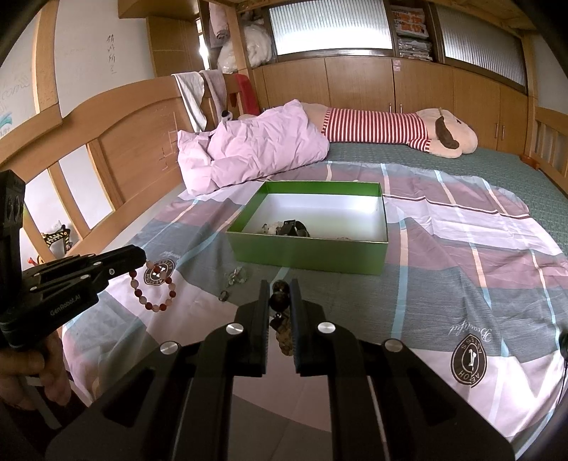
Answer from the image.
Query: Estimate the distance between the camera and the surface at [196, 182]. I need it in centimetres. Return JSON.
Result: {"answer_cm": 66.7}
Query: Based on this photo, what's the distance between the surface at [150, 292] and the surface at [351, 177]? I need it in centimetres. Return JSON.
Result: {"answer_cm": 62.8}
Query: the surface at [419, 112] or the surface at [429, 217] nearer to camera
Return JSON.
Result: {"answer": "surface at [429, 217]"}
